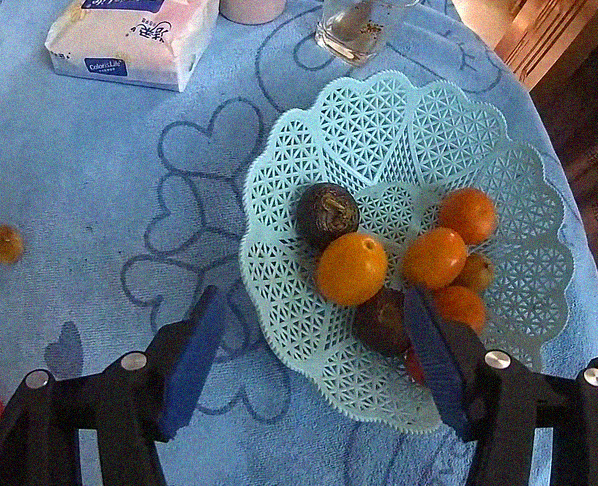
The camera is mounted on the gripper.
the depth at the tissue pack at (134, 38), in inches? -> Around 7.7 in.
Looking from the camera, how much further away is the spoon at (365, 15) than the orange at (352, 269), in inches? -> Depth difference is 1.6 in.
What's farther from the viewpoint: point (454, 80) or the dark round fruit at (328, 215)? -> Point (454, 80) is further away.
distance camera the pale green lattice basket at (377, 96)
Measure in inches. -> Roughly 8.4 in from the viewpoint.
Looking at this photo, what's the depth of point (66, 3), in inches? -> Approximately 9.4 in.
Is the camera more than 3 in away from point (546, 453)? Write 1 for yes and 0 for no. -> 1
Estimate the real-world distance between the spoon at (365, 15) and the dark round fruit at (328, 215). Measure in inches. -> Close to 6.2 in.
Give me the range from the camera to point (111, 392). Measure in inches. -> Looks like 2.6 in.
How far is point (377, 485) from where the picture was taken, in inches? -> That's 7.3 in.
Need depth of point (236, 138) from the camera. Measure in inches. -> That's 9.2 in.
